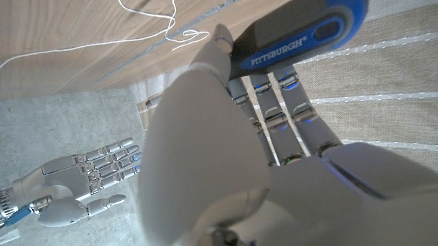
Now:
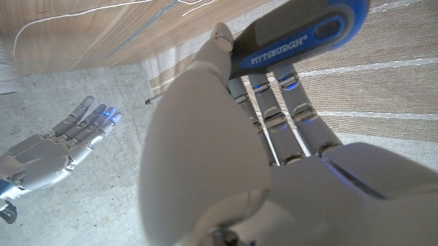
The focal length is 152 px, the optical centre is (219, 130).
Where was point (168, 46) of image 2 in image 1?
[157, 73]
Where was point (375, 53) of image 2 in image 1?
[344, 88]
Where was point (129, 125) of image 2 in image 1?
hidden
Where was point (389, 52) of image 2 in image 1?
[355, 88]
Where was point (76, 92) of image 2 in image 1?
[57, 117]
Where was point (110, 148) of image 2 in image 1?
hidden
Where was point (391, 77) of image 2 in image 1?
[359, 109]
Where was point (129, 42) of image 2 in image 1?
[117, 71]
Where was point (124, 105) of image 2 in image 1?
[109, 129]
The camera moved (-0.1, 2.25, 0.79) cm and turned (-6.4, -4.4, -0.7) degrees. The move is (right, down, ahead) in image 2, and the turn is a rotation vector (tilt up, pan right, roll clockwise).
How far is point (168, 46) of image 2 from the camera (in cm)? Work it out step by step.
Match in image 1: (157, 73)
Lens distortion: small, but non-square pixels can throw off triangulation
Estimated depth ≈ 67.5 cm
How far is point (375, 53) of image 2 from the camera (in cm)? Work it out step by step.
Match in image 1: (344, 88)
Lens distortion: small, but non-square pixels can throw off triangulation
Estimated depth ≈ 33.7 cm
